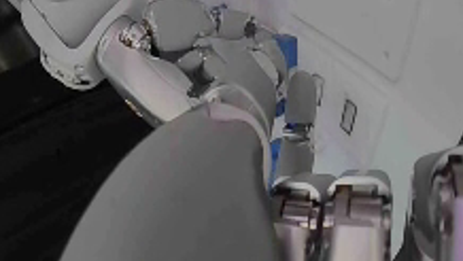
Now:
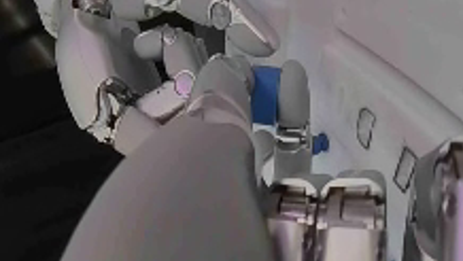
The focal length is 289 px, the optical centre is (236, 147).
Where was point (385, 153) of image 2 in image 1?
[332, 107]
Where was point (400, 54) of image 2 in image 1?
[338, 30]
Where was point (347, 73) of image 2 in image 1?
[299, 47]
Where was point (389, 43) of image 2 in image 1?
[330, 23]
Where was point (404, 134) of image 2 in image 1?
[345, 90]
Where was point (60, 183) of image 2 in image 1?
[28, 184]
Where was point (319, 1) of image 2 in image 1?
out of view
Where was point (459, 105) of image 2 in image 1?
[382, 64]
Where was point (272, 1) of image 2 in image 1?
out of view
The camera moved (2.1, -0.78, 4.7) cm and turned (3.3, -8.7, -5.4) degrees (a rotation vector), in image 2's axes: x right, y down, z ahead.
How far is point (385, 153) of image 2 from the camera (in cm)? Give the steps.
Match in image 1: (332, 107)
Lens distortion: too large to triangulate
Estimated depth: about 15.9 cm
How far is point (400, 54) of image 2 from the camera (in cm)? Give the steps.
Match in image 1: (338, 30)
Lens distortion: too large to triangulate
Estimated depth: about 13.3 cm
